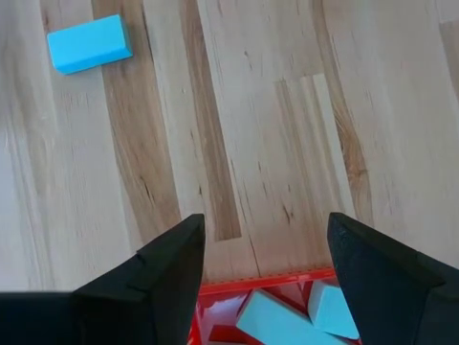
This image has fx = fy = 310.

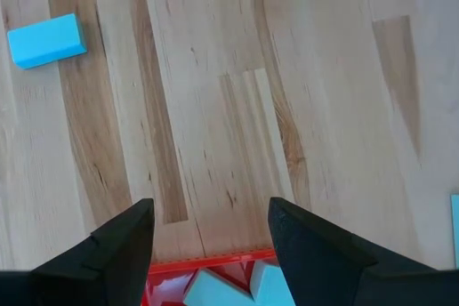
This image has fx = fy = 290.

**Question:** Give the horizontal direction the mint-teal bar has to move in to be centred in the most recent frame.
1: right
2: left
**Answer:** 1

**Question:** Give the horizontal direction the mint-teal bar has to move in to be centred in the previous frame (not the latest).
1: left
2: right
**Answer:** 2

